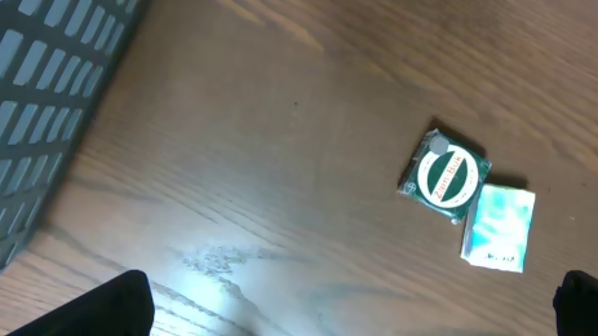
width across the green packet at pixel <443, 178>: 7 cm
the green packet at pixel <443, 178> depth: 38 cm
